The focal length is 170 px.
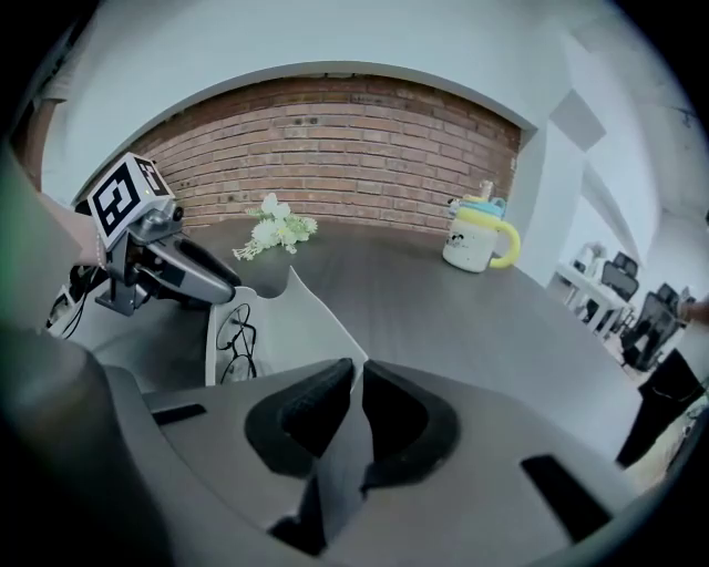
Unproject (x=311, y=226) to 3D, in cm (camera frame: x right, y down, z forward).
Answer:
(-10.8, -13.0, 38.7)

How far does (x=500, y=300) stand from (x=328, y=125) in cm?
88.0

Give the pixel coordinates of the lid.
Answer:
(290, 320)

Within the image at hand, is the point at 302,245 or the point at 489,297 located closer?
the point at 489,297

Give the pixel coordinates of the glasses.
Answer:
[239,332]

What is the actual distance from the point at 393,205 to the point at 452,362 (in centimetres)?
75.3

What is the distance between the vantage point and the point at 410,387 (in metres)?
0.07

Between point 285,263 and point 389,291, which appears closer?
point 389,291

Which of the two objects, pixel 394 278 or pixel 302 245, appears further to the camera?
pixel 302 245

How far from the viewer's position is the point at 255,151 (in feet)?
2.02

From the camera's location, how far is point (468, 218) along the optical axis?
1.046 ft

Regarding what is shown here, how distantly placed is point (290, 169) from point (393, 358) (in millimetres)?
860

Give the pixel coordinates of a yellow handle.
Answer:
[514,245]

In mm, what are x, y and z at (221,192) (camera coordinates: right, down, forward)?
(-737, -479, 703)

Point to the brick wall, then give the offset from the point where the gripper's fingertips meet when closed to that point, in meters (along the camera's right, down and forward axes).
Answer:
(332,143), offset (-0.097, -0.660, 0.512)

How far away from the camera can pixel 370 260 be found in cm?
35.1

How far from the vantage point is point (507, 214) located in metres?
0.70

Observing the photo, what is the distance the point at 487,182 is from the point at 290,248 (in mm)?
468

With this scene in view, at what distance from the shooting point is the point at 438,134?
576mm

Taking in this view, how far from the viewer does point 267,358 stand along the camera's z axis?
137 mm

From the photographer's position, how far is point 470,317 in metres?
0.21
